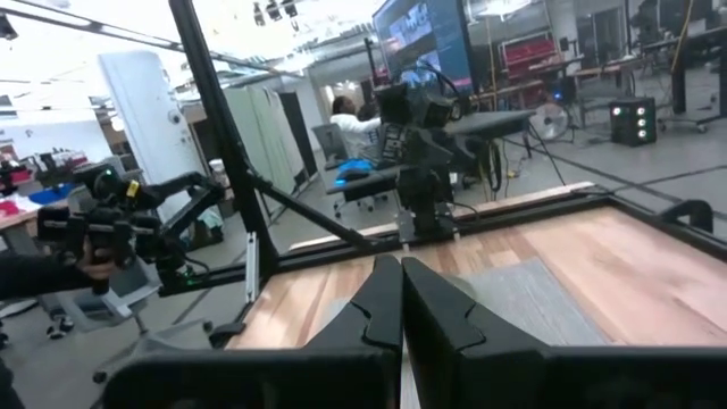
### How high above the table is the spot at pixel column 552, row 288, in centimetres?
~0.0cm.

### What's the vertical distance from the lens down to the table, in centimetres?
~32.6cm.

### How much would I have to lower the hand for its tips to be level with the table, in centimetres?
~27.4cm.

